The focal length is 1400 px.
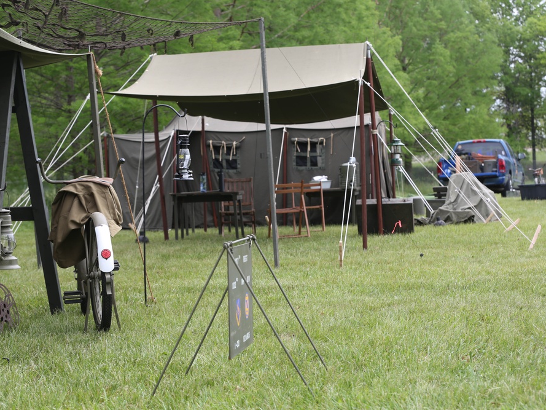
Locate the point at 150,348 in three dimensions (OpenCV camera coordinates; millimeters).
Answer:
(-671, 781, 7623)

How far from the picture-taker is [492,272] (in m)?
11.6

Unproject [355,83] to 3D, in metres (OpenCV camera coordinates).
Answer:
(0.98, -1.43, 16.52)

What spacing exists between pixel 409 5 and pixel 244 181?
22.6m

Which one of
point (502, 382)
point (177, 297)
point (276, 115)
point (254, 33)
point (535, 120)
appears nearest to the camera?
point (502, 382)

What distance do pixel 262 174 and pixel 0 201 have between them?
660 inches

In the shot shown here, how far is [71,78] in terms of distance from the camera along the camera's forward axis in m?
25.8

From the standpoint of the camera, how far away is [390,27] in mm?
45314

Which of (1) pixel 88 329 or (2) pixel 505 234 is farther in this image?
(2) pixel 505 234

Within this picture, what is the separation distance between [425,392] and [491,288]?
178 inches

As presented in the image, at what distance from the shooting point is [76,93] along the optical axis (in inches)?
1001

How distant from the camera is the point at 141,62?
85.3 feet

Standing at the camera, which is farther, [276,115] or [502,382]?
[276,115]

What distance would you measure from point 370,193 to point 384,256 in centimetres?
951

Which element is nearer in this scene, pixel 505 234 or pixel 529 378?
pixel 529 378

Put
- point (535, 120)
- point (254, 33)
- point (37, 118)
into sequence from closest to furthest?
point (37, 118) → point (254, 33) → point (535, 120)

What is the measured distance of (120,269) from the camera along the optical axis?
14498 mm

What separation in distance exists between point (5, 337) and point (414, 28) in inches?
1449

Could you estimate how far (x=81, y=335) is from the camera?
27.5ft

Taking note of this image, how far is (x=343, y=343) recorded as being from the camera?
739cm

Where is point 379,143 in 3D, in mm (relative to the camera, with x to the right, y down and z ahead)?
(1903, -1100, 24970)

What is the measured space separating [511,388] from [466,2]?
4782 cm

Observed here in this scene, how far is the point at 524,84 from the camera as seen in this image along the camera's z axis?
2329 inches
